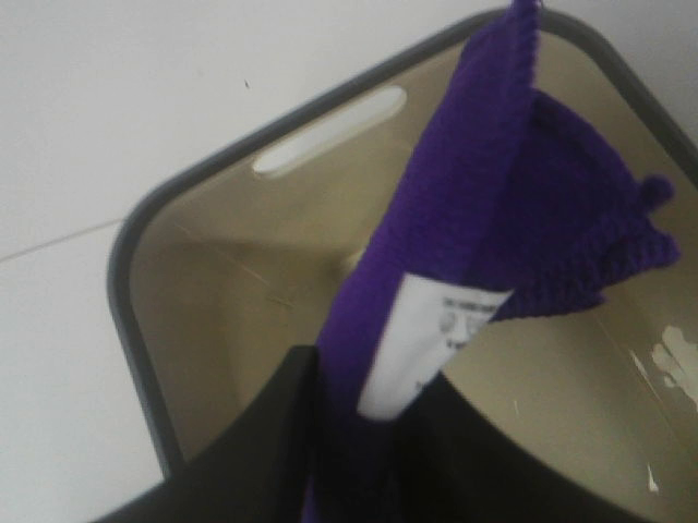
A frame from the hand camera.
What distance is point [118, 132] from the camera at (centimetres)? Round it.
Maybe 54 centimetres.
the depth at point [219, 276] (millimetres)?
Approximately 311 millimetres.
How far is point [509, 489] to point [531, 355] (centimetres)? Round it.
~34 centimetres
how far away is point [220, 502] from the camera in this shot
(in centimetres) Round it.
It's roughly 6 centimetres from the lens.
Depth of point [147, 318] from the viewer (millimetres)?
I'd say 245 millimetres.
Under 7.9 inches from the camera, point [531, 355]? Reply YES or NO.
NO
